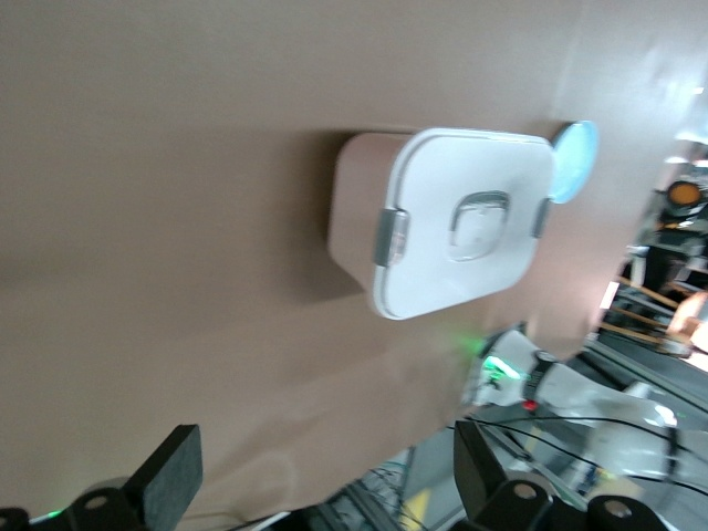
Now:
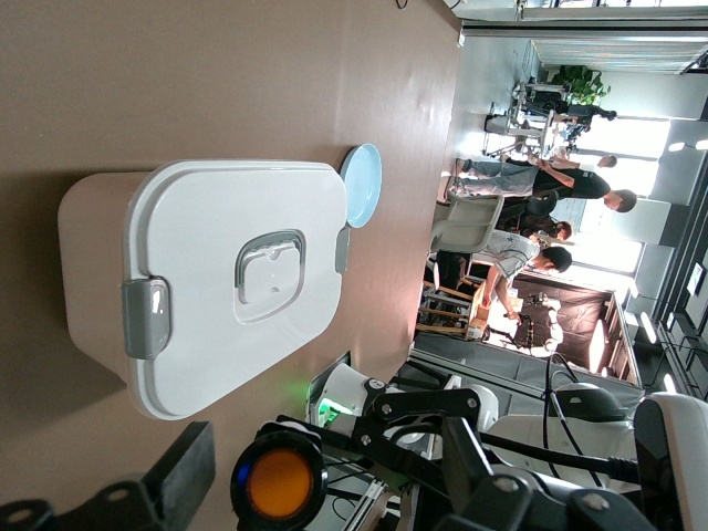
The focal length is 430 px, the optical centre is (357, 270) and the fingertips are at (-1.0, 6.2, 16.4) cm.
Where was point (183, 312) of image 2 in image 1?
[413, 240]
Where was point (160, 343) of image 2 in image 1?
[396, 258]
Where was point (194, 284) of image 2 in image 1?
[424, 221]
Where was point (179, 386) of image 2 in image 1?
[400, 294]
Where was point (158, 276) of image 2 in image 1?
[404, 210]
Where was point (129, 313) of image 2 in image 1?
[381, 232]
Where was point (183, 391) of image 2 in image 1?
[401, 298]
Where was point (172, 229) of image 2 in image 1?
[419, 177]
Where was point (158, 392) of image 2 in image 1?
[387, 293]
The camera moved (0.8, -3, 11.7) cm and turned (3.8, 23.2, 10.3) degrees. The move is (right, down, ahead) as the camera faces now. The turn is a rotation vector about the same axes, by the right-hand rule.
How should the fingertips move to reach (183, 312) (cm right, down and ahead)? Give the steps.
Match in image 1: (413, 240)
Lens distortion: small
Corrected for the turn = (413, 240) rotated by (-3.8, -23.2, -10.3) degrees = (233, 275)
Disparity in x = 233 − 183 = 50 px
Pixels from centre = 233 − 357 = -124 px
Depth = (focal length × move right − pixels from centre × move ahead) ÷ disparity = (430 × 0.8 − (-124) × 11.7) ÷ 50 = (344 − (-1450.8)) ÷ 50 = 1794.8 ÷ 50 = 35.9 cm
Right of the camera = (x − centre x) × depth ÷ focal length = (183 − 357) × 35.9 ÷ 430 = -14.5 cm
Down from the camera = (y − centre y) × depth ÷ focal length = (312 − 270) × 35.9 ÷ 430 = 3.5 cm
From the fingertips = (right, down, depth) − fingertips = (-14.5, 3.5, 35.9) − (-1.0, 6.2, 16.4) = (-13.5, -2.7, 19.5) cm
If I closed now, would that point be between the fingertips? no
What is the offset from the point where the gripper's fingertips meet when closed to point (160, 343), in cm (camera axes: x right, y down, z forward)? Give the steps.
Match in image 1: (396, 258)
Lens distortion: small
Corrected for the turn = (396, 258) rotated by (-3.8, -23.2, -10.3) degrees = (218, 296)
Disparity in x = 218 − 160 = 58 px
Pixels from centre = 218 − 357 = -139 px
Depth = (focal length × move right − pixels from centre × move ahead) ÷ disparity = (430 × 0.8 − (-139) × 11.7) ÷ 58 = (344 − (-1626.3)) ÷ 58 = 1970.3 ÷ 58 = 34.0 cm
Right of the camera = (x − centre x) × depth ÷ focal length = (160 − 357) × 34.0 ÷ 430 = -15.6 cm
Down from the camera = (y − centre y) × depth ÷ focal length = (343 − 270) × 34.0 ÷ 430 = 5.8 cm
From the fingertips = (right, down, depth) − fingertips = (-15.6, 5.8, 34.0) − (-1.0, 6.2, 16.4) = (-14.6, -0.4, 17.6) cm
If I closed now, would that point be between the fingertips? no
